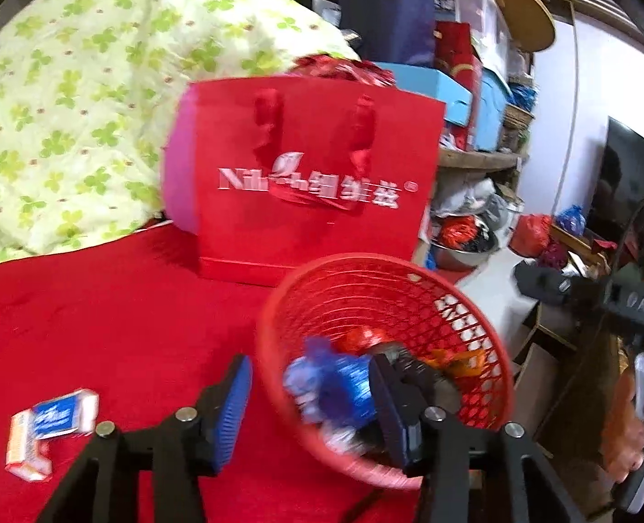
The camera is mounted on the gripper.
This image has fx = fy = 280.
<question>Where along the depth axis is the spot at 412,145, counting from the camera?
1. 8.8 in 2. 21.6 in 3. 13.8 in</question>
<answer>3</answer>
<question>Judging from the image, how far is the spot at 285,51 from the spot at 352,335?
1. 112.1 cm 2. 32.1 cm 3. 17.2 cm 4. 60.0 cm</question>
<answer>4</answer>
